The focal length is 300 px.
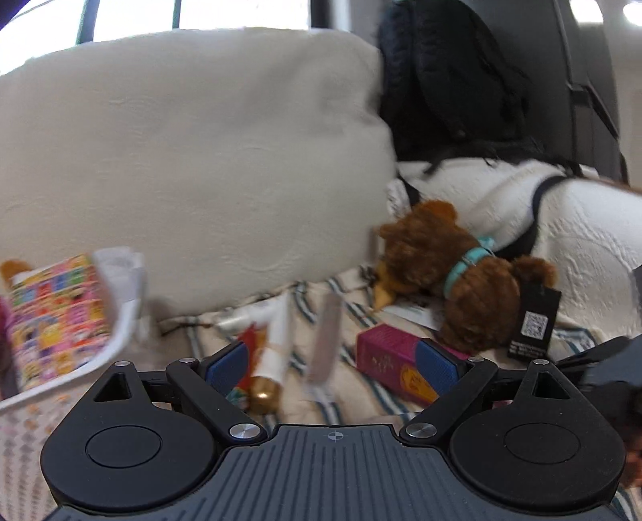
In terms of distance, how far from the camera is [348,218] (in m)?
0.45

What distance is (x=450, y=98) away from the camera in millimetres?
442

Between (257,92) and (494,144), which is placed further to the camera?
(494,144)

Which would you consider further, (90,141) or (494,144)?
(494,144)

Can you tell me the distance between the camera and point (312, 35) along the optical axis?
0.39m

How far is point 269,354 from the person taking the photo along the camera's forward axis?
289mm

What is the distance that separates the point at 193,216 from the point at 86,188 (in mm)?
158

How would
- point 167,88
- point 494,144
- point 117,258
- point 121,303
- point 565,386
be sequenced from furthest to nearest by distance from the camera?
point 494,144 > point 167,88 > point 117,258 > point 121,303 > point 565,386

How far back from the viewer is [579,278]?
0.872 ft

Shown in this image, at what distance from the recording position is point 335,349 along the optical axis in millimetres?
335

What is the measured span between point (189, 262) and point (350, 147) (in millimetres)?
293

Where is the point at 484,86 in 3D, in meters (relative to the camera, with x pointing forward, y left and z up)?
(0.432, -0.291, 0.346)

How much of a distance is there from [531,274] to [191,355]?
0.39 metres

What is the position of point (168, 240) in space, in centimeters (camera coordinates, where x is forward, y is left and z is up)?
(33.5, 20.2, 3.6)

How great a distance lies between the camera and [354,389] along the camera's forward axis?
283 millimetres

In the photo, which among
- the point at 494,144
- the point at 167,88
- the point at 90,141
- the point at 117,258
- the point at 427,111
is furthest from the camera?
the point at 427,111

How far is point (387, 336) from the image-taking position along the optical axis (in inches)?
10.95

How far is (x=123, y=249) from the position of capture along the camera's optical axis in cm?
22.9

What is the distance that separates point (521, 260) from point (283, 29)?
48.4 centimetres

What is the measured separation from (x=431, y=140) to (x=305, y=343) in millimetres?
431

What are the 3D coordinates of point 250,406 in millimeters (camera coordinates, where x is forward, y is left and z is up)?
(254, 75, -128)

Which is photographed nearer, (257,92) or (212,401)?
(212,401)

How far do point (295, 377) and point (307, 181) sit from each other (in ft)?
0.86
